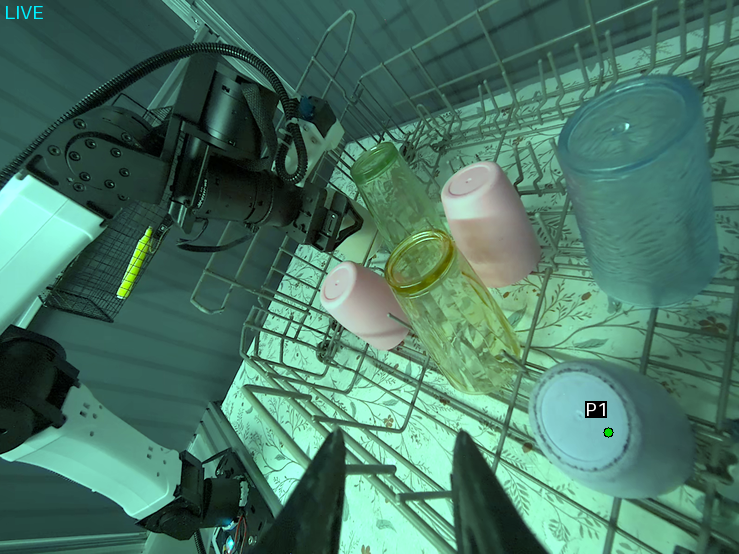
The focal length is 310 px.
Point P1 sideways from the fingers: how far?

Right: 102 millimetres.

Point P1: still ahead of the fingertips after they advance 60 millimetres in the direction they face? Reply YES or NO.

NO.

